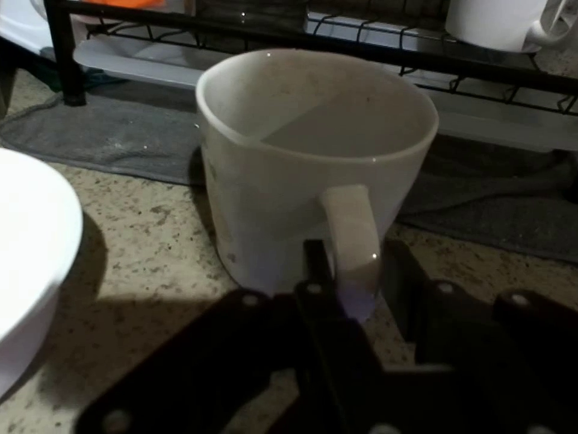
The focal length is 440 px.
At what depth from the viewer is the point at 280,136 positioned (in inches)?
9.68

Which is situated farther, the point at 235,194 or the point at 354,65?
the point at 354,65

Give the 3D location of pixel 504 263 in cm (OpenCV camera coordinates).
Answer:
(12.7, 2.7, 26.5)

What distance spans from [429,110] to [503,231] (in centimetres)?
12.9

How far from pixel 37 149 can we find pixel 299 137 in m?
0.18

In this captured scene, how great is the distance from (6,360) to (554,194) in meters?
0.34

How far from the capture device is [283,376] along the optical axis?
0.636ft

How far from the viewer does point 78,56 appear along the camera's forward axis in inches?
12.54

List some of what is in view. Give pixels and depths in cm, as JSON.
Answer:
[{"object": "grey cloth", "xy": [125, 136], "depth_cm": 31.0}, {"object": "countertop", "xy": [149, 235], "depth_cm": 25.0}]

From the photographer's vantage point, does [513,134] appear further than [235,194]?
Yes

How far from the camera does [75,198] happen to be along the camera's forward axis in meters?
0.18

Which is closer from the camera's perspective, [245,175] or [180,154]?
[245,175]

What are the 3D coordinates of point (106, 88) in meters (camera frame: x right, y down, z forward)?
(-0.155, -0.109, 0.370)

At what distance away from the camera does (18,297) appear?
0.668 feet

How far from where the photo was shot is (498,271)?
26.0cm

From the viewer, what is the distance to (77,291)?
0.21m

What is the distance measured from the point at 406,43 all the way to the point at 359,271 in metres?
0.32

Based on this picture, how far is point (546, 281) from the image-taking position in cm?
25.8
